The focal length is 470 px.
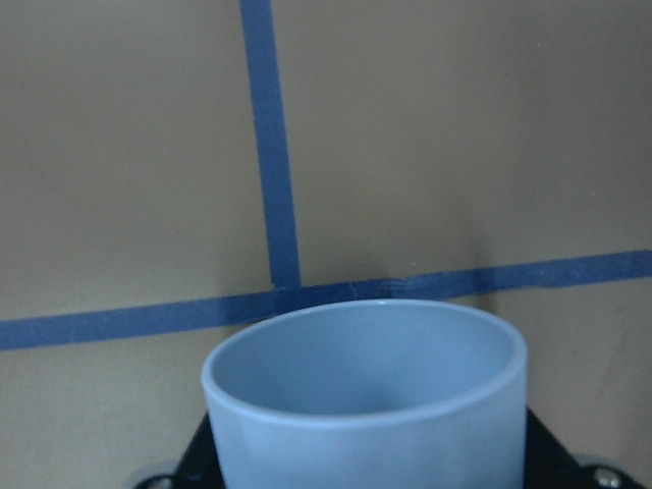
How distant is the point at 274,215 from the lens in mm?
160

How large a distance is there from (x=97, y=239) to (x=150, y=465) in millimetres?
79

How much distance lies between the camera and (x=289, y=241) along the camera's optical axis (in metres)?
0.161

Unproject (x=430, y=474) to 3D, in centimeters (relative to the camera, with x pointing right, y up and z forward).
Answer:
(2.1, -4.7, 9.7)

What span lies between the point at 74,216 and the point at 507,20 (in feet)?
0.525

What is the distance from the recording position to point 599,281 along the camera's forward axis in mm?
168

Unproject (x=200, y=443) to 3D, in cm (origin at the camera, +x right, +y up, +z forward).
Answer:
(-3.3, -5.1, 12.3)

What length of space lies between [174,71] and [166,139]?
2.2cm

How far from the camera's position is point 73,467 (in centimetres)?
16.0

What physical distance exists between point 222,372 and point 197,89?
0.302 feet

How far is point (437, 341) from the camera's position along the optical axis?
155 millimetres

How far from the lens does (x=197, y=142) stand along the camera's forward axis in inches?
6.20

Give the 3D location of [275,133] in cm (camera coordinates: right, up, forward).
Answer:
(-1.7, 3.8, 15.9)

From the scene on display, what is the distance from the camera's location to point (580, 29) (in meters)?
0.163

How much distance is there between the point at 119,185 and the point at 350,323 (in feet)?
0.294

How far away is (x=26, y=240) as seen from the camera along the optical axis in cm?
15.6

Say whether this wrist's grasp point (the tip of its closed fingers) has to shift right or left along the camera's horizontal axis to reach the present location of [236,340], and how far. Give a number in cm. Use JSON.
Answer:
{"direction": "left", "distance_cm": 4.2}

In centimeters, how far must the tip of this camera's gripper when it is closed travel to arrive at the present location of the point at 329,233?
6.3

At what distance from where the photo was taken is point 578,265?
0.167m

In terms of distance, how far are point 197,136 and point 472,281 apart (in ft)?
0.348

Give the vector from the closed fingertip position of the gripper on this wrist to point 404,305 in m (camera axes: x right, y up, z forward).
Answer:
(0.014, 0.038, 0.002)
